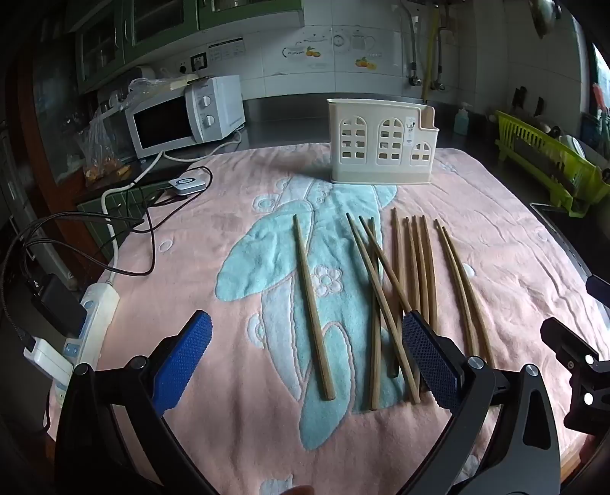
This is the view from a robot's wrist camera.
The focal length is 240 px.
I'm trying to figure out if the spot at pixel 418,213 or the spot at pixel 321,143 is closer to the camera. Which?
spot at pixel 418,213
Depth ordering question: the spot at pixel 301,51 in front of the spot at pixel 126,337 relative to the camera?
No
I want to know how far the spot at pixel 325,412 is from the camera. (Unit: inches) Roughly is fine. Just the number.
6
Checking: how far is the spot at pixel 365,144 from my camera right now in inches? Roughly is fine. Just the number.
14
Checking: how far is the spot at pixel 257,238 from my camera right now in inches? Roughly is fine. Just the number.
12
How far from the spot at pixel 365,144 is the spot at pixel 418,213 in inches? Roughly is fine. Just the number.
5
